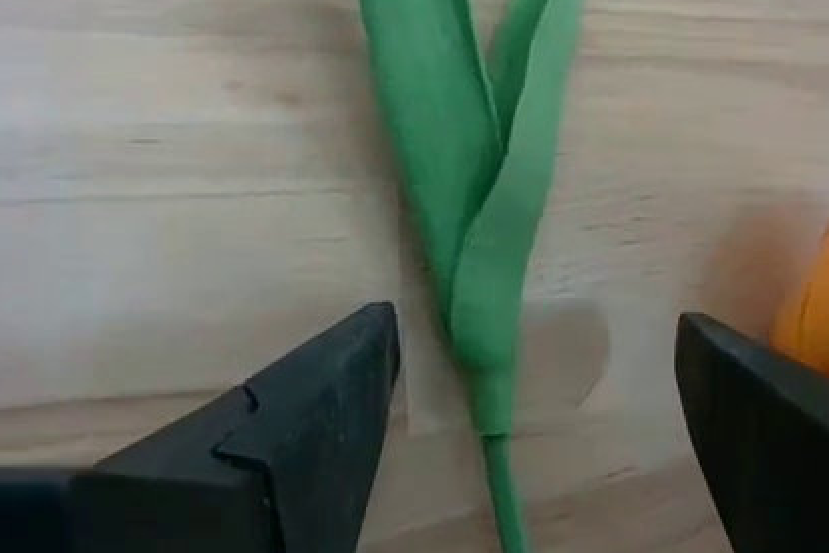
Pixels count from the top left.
Q1. The green stem @ (512, 533) is how far from the camera in centimeters? No need to be exact.
A1. Seen from the camera, the green stem @ (512, 533) lies at a depth of 10 centimeters.

Q2. Which way, up or down in the wrist camera picture, should the jaws move so they point straight at the green stem @ (512, 533)?
A2. As shown by the wrist cam, the gripper reaches the green stem @ (512, 533) in aim by moving down.

